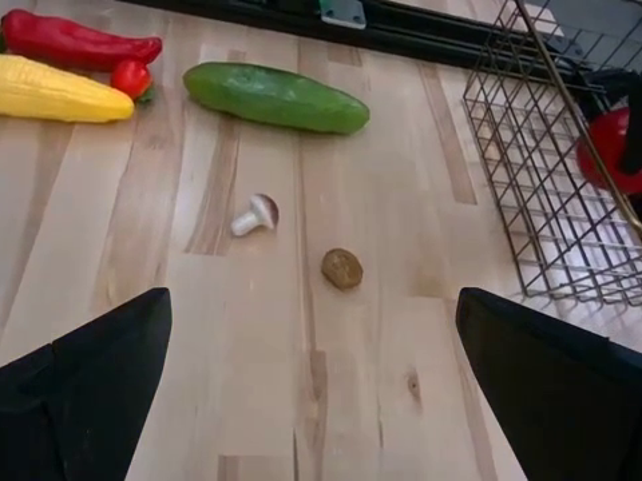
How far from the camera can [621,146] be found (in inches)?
13.42

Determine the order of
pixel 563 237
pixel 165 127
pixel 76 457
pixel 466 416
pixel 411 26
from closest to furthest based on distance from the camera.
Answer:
pixel 76 457
pixel 466 416
pixel 165 127
pixel 563 237
pixel 411 26

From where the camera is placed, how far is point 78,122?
0.330m

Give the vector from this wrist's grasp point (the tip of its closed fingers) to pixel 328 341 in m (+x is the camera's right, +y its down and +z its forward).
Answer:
(0.003, 0.051, 0.188)

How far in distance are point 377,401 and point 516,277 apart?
0.171 m

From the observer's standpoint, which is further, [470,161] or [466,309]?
[470,161]

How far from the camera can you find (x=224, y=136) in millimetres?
365

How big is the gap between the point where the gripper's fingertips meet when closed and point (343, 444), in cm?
18.9

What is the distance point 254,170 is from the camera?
355 millimetres

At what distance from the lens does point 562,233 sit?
41.5cm

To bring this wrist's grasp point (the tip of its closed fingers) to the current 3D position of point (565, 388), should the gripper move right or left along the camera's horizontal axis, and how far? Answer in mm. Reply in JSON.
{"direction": "right", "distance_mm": 40}

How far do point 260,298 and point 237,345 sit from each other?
37 millimetres

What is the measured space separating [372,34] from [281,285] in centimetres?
32.0

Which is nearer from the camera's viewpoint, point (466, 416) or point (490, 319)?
point (490, 319)

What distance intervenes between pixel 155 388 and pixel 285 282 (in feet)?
0.711

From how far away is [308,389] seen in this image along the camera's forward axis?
277mm

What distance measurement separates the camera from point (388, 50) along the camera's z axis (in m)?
0.492

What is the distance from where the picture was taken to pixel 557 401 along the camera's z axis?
0.259 ft

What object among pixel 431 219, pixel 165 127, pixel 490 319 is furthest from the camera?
pixel 431 219

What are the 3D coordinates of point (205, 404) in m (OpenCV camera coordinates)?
(-0.069, 0.097, 0.254)

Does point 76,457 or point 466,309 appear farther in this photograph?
point 466,309

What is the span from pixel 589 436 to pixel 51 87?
36.3 cm

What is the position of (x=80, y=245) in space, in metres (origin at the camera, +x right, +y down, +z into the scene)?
(-0.162, 0.003, 0.280)

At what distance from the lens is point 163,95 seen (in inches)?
14.59

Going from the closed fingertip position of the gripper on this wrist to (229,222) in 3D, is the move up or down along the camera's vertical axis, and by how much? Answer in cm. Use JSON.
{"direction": "up", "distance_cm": 3.1}

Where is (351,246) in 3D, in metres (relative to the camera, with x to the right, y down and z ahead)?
(0.023, 0.005, 0.343)

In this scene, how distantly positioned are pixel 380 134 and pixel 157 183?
214mm
